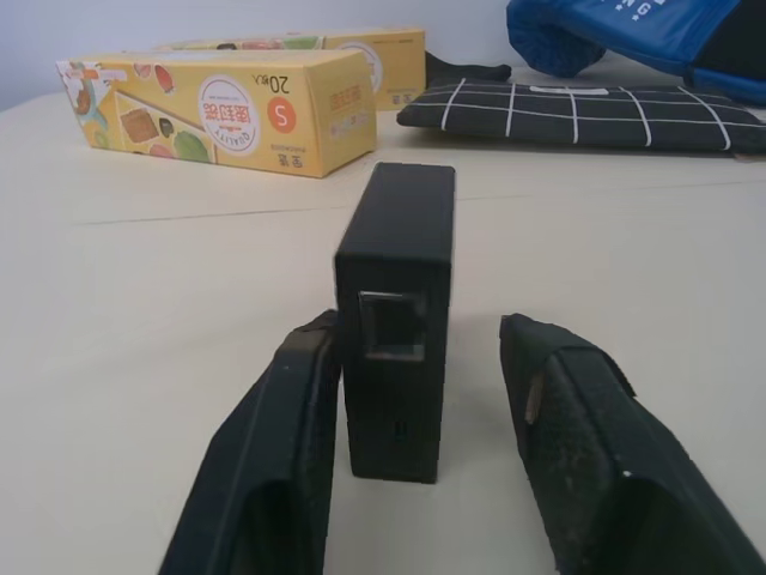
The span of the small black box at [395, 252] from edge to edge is 0.7 in.
